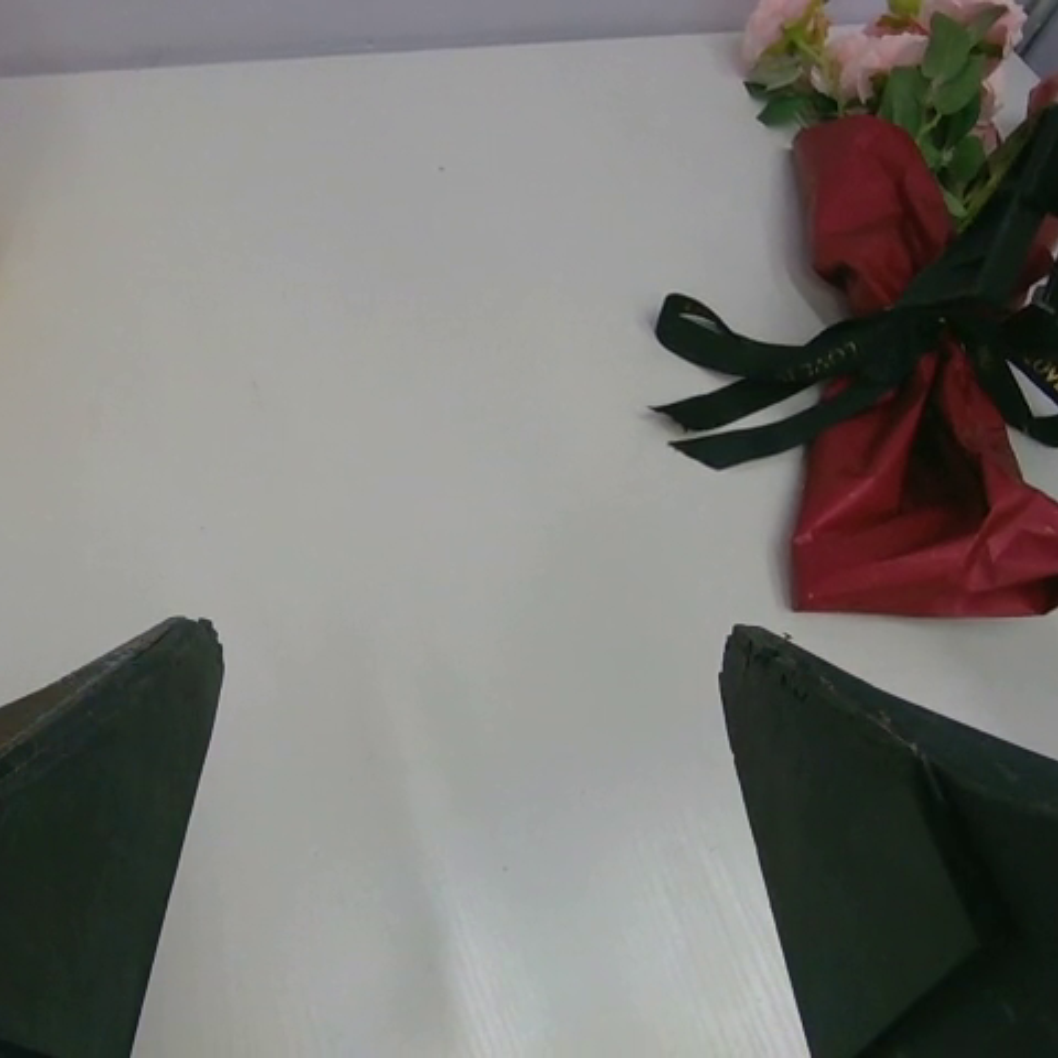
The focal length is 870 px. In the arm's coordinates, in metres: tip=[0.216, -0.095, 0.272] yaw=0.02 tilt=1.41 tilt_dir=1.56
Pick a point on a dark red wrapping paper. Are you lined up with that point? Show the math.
Dark red wrapping paper: at (922, 523)
Going straight down, the gripper lands at: (388, 880)
Offset right in the image: about 0.274 m
Offset up in the image: about 0.176 m
Image right, in the arm's axes = (cos(yaw), sin(yaw)) = (cos(0.02), sin(0.02)) = (1.000, 0.020)
Image up, in the arm's axes = (-sin(yaw), cos(yaw)) = (-0.020, 1.000)
Move = offset right * image right + offset up * image up = 0.274 * (1.000, 0.020) + 0.176 * (-0.020, 1.000) = (0.270, 0.181) m
Target = tip + move = (0.216, -0.095) + (0.270, 0.181) = (0.486, 0.086) m
Length of the move = sqrt(0.270^2 + 0.181^2) = 0.325 m
Lined up (within 0.02 m)? 0.325 >= 0.02, so no
